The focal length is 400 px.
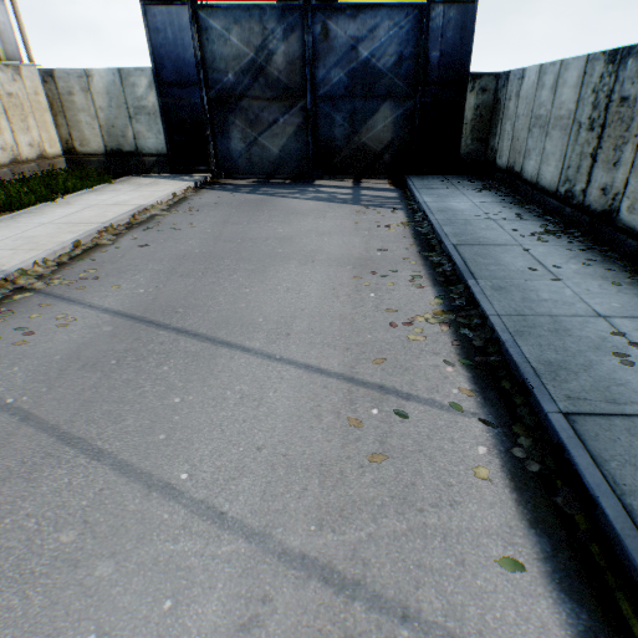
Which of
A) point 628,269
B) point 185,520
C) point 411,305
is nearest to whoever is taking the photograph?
point 185,520

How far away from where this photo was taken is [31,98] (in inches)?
562

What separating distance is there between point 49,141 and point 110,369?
14.7m

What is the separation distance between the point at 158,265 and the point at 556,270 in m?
7.11

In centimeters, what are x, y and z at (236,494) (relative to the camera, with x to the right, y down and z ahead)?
(-63, 136, 324)

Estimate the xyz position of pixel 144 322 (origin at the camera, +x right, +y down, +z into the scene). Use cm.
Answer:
(-240, 3, 572)

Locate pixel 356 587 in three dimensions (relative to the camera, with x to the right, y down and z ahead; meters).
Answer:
(0.25, 1.69, 2.60)

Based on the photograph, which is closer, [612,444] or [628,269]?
[612,444]

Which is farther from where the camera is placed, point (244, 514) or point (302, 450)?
point (302, 450)

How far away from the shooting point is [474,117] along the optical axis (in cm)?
1371

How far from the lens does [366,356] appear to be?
4805 millimetres

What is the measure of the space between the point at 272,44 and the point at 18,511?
14918 millimetres

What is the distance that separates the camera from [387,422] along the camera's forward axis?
3837 millimetres

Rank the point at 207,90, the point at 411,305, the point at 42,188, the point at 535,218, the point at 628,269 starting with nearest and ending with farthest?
the point at 411,305, the point at 628,269, the point at 535,218, the point at 42,188, the point at 207,90

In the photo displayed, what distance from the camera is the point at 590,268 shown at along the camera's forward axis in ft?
21.2

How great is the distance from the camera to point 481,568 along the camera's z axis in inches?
104

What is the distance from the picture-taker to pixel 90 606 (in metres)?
2.62

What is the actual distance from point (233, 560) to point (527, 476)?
7.69 ft

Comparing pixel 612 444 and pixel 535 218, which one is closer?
pixel 612 444

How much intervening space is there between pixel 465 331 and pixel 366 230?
476cm

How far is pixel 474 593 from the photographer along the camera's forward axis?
8.26 ft

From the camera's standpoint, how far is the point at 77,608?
103 inches

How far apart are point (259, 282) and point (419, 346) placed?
309cm
